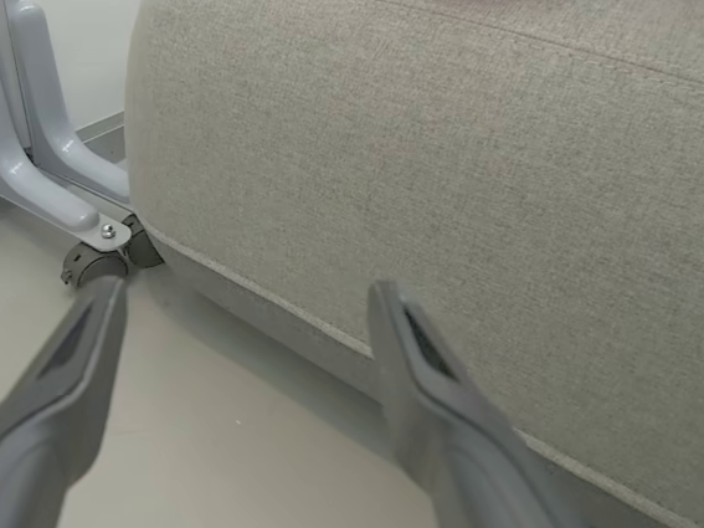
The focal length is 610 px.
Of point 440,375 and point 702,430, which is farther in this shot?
point 702,430

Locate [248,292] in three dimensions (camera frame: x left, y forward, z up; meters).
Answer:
(0.078, 0.461, -0.022)

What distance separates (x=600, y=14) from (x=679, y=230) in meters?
0.109

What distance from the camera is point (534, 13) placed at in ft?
1.050

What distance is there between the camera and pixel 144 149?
0.453m

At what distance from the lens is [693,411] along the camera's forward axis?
1.064ft

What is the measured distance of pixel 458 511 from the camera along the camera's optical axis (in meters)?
0.077

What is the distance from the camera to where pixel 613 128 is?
0.298 meters

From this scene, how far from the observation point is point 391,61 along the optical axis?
335 millimetres

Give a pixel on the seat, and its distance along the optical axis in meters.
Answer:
(551, 210), 0.315 meters

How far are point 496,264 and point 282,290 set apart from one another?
0.518 feet

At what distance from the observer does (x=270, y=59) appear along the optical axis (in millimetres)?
365

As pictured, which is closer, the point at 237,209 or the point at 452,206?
the point at 452,206

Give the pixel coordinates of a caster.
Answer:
(99, 265)

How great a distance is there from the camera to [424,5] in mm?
335

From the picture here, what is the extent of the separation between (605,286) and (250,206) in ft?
0.712

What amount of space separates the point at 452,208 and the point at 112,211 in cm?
41.0

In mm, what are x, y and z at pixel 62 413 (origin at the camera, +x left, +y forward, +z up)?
(35, 70, -18)

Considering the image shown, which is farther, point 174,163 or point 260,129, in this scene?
point 174,163
